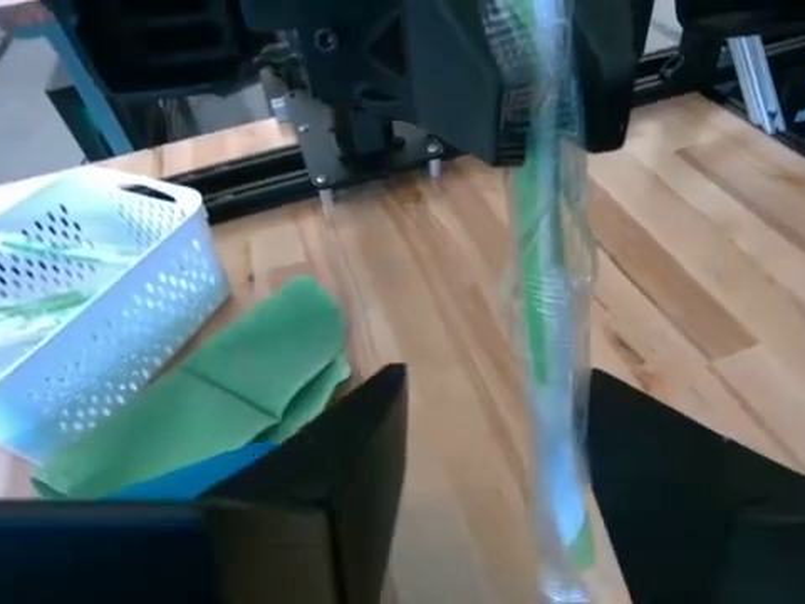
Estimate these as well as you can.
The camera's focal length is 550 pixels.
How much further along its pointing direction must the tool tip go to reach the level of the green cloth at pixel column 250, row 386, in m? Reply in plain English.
Projected onto the approach axis, the distance from the fingertips to the green cloth at pixel column 250, row 386 comes to 0.216 meters.
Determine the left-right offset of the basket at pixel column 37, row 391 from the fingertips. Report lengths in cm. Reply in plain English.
Lining my fingers up with the basket at pixel column 37, row 391 takes a sideways move of 23.4 centimeters left.
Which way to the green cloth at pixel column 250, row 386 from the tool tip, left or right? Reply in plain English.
In this image, the green cloth at pixel column 250, row 386 sits on the gripper's left.
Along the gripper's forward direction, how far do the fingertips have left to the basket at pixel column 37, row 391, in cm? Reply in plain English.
Looking down the gripper's axis, the fingertips are behind the basket at pixel column 37, row 391 by 16.3 centimeters.
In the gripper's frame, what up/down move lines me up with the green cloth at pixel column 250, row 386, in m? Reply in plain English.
The up/down move of the end effector in its own frame that lines it up with the green cloth at pixel column 250, row 386 is 0.113 meters down.
